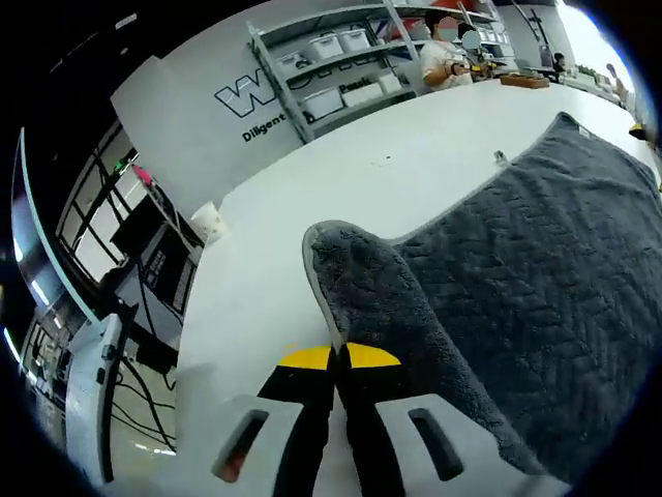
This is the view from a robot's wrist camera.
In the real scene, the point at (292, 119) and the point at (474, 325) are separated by 260.1 cm, point to point.
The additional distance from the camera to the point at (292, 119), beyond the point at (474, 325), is 203.0 cm.
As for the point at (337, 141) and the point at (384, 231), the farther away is the point at (337, 141).
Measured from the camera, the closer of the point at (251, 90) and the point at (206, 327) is the point at (206, 327).
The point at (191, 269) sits 199.6 cm from the camera.
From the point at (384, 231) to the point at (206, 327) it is 27.7 cm.
